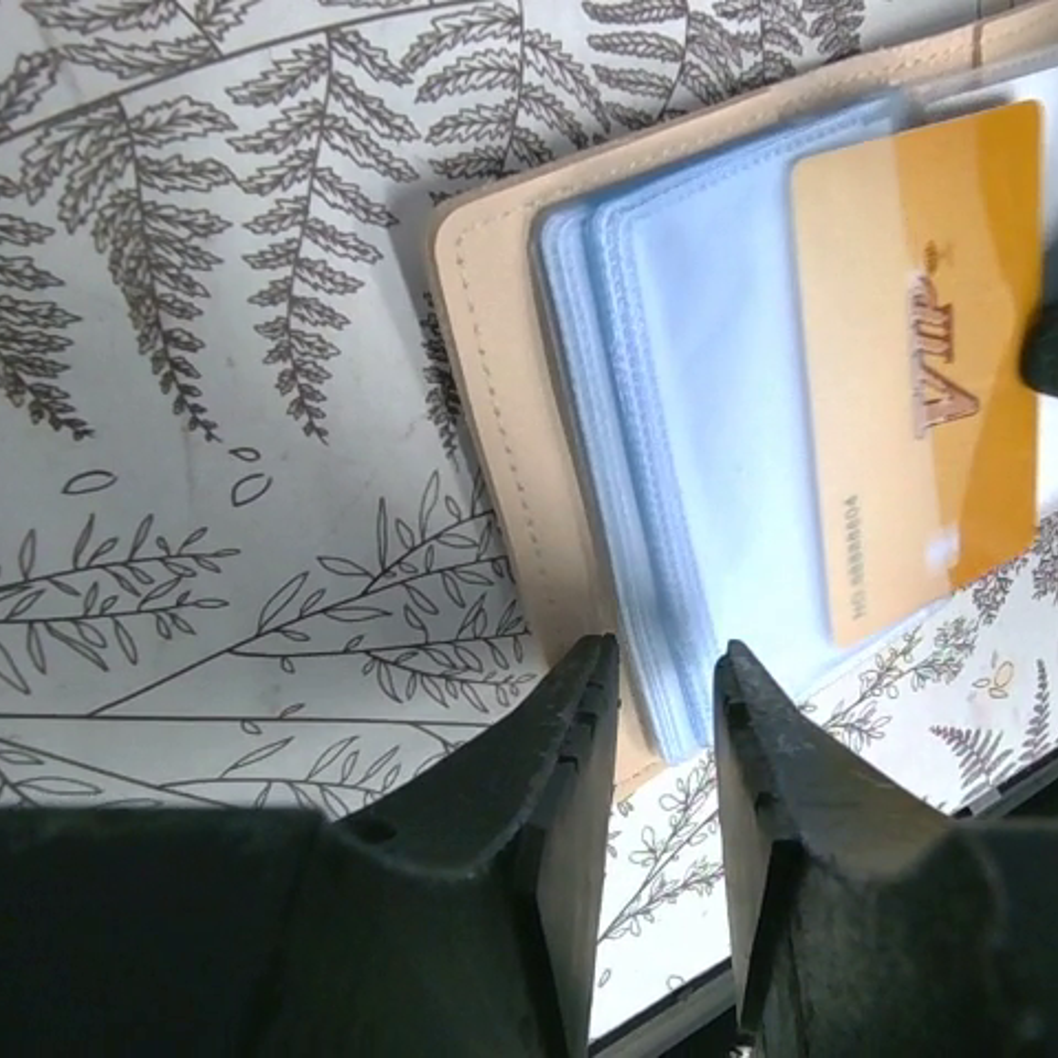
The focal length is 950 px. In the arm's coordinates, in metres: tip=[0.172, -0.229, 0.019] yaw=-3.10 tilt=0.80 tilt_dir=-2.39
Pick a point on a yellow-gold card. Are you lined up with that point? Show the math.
Yellow-gold card: pixel (920, 199)
Going straight down, the gripper lands at: (653, 654)
Error right in the picture ≈ 0.048 m
Error up in the picture ≈ 0.067 m
Picture right, in the arm's axes = (cos(yaw), sin(yaw)) = (cos(-3.10), sin(-3.10)) = (-0.999, -0.042)
Picture up, in the arm's axes = (-sin(yaw), cos(yaw)) = (0.042, -0.999)
Move = error right × picture right + error up × picture up = 0.048 × (-0.999, -0.042) + 0.067 × (0.042, -0.999) = (-0.045, -0.069) m
Target = tip + move = (0.172, -0.229) + (-0.045, -0.069) = (0.127, -0.298) m
Distance to move = √((-0.045)² + (-0.069)²) = 0.082 m
Lined up (within 0.02 m)? 0.082 ≥ 0.02, so no
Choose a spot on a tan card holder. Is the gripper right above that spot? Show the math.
Tan card holder: pixel (486, 221)
Going straight down, the gripper lands at: (653, 654)
Error right in the picture ≈ -0.022 m
Error up in the picture ≈ 0.066 m
Picture right, in the arm's axes = (cos(yaw), sin(yaw)) = (cos(-3.10), sin(-3.10)) = (-0.999, -0.042)
Picture up, in the arm's axes = (-sin(yaw), cos(yaw)) = (0.042, -0.999)
Move = error right × picture right + error up × picture up = -0.022 × (-0.999, -0.042) + 0.066 × (0.042, -0.999) = (0.025, -0.065) m
Target = tip + move = (0.172, -0.229) + (0.025, -0.065) = (0.197, -0.294) m
Distance to move = √(0.025² + (-0.065)²) = 0.070 m
Lined up (within 0.02 m)? 0.070 ≥ 0.02, so no
